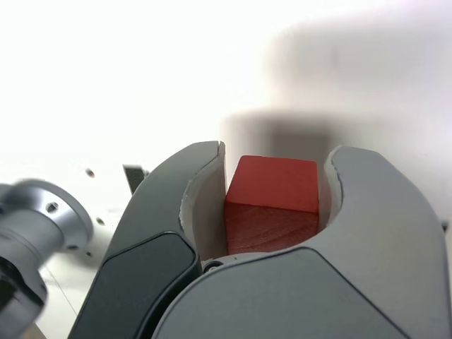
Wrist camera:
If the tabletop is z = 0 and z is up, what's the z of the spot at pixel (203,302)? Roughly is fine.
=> 17 cm
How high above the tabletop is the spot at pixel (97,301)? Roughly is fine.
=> 17 cm
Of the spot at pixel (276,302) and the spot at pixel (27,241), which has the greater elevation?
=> The spot at pixel (276,302)
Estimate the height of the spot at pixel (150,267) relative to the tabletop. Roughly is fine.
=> 16 cm
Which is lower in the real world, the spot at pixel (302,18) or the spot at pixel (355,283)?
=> The spot at pixel (302,18)
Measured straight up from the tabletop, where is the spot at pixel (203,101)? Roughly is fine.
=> 0 cm
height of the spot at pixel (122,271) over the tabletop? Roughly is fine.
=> 17 cm
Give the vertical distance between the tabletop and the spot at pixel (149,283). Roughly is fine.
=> 17 cm
